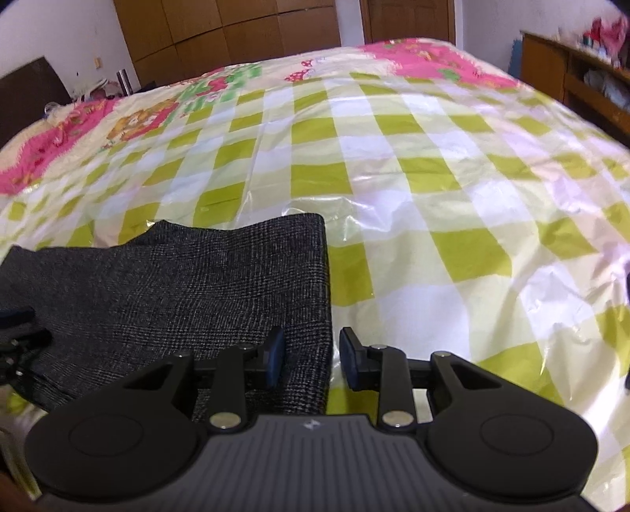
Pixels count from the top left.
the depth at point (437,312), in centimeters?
16.5 centimeters
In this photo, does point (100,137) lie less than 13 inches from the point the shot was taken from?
no
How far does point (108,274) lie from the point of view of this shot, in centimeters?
22.8 centimeters
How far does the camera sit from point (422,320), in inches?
6.4 inches
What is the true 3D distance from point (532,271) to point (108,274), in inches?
14.2 inches
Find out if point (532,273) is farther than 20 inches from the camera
no
